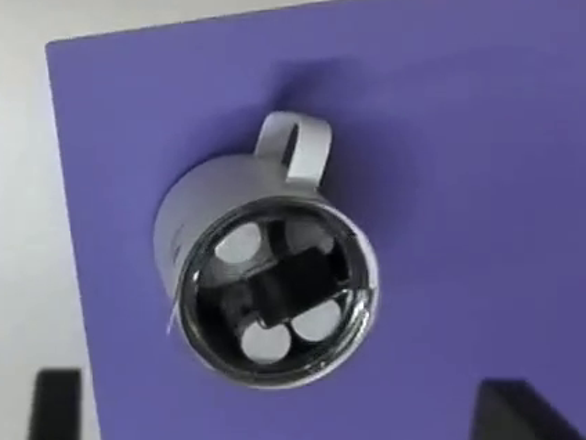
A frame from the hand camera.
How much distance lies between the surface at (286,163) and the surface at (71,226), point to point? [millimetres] 116
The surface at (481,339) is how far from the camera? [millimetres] 566
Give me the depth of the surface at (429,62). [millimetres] 521
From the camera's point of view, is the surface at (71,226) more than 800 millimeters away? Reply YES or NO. NO
